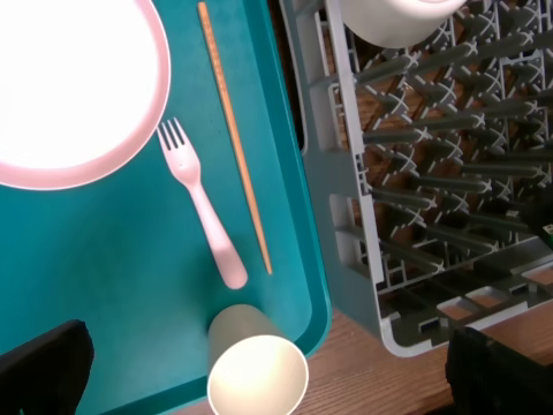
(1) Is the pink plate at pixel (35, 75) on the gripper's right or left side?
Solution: left
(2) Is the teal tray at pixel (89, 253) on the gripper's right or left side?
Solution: left
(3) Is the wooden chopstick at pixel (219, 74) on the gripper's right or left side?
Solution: left
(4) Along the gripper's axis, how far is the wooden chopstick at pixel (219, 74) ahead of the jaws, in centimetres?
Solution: approx. 25.9 centimetres
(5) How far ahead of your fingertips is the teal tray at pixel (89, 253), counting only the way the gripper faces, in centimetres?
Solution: approx. 19.0 centimetres
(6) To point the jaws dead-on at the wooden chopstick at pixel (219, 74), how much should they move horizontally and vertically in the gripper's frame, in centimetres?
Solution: left: 4.3 centimetres and up: 3.5 centimetres
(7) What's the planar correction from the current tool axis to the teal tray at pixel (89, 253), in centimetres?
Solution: left: 15.0 centimetres and down: 9.7 centimetres
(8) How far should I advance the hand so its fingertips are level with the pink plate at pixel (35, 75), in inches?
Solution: approx. 8.7 inches
